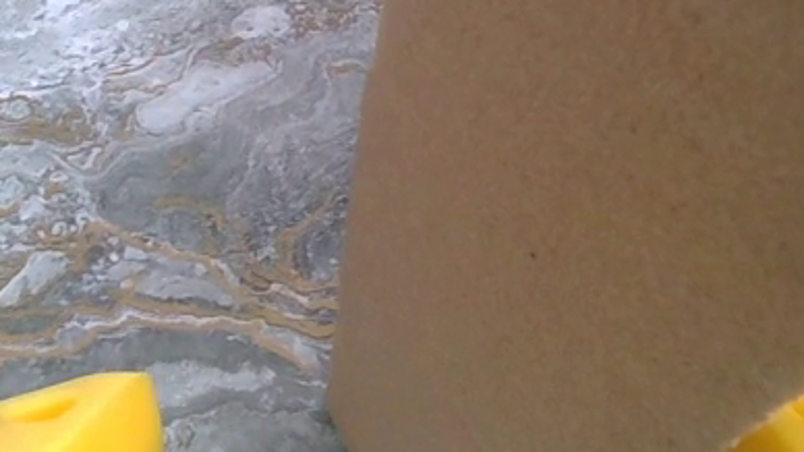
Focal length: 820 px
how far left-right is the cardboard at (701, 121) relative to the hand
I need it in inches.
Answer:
0.7 inches right
